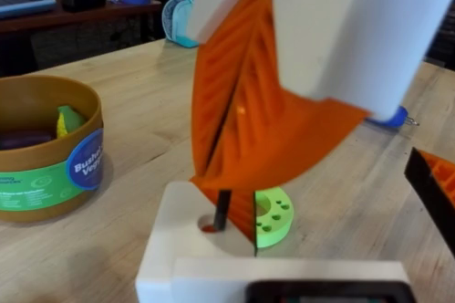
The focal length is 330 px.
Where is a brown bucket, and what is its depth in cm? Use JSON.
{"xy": [31, 182], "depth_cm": 28.5}
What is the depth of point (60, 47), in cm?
232.3
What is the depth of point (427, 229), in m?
0.379
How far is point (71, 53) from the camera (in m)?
2.262
